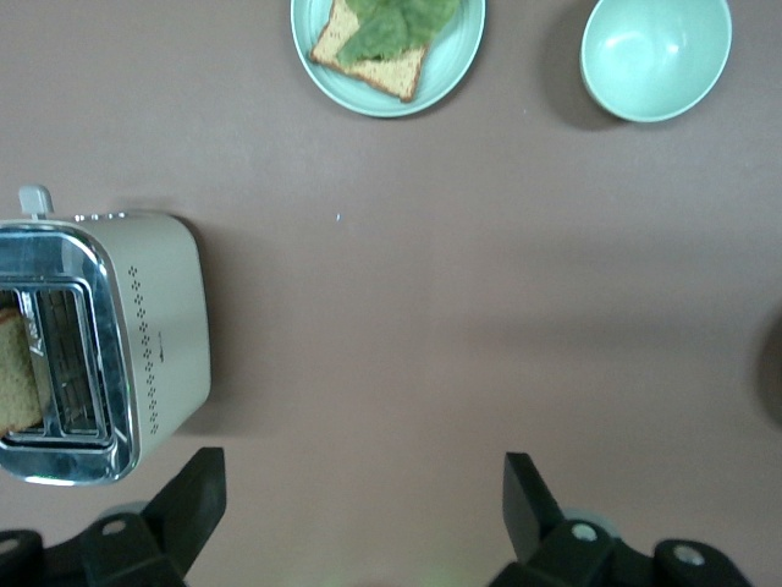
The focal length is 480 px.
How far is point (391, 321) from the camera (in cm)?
57.0
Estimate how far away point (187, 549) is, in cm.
12.6
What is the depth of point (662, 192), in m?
0.52
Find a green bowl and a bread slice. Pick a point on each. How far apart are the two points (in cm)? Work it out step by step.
Green bowl: pixel (655, 56), depth ≈ 47.6 cm
Bread slice: pixel (16, 389), depth ≈ 42.2 cm
Difference in the image plane ≈ 68.7 cm
Depth difference = 47.6 − 42.2 = 5.4 cm
Straight-line distance = √(difference in the image plane² + depth difference²) = √(68.7² + 5.4²) = 68.9 cm
